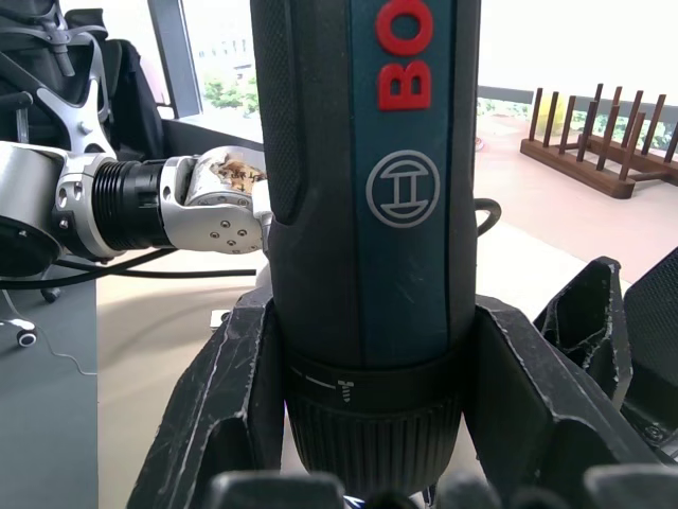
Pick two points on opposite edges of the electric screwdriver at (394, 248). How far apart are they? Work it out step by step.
Physical size ≈ 3.6 cm
Edge pixels: (269, 248), (475, 248)
Size in the image = 475 - 269 = 206 px
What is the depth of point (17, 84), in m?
1.155
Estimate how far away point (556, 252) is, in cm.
36.2
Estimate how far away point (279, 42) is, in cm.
6.0
